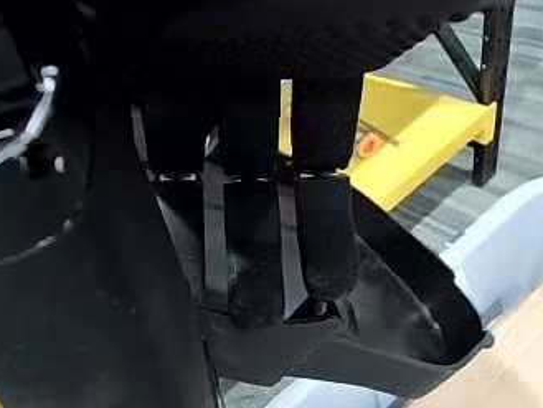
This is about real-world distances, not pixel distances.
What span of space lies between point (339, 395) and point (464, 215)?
685 millimetres

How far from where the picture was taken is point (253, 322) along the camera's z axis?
10.1 centimetres

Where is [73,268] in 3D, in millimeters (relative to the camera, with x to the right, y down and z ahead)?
(-25, 8, 60)

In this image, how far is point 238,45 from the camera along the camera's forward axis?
0.211 ft

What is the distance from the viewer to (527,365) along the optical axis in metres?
0.496

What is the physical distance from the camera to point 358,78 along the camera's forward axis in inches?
4.20

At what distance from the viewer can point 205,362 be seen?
8.6 centimetres

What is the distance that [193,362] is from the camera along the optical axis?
0.081 meters

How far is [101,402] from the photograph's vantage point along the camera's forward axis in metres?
0.071

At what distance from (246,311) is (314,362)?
0.052 meters

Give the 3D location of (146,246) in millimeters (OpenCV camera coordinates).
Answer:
(-18, 6, 70)

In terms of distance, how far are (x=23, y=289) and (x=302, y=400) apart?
0.402 m

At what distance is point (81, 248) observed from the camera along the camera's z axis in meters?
0.060

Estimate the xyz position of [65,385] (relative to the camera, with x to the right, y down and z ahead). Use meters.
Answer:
(-0.030, 0.026, 0.068)

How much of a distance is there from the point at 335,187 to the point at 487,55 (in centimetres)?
89.9

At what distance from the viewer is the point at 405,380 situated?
0.562 feet

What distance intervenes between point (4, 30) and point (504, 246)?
52.4cm

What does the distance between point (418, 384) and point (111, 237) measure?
0.148 metres
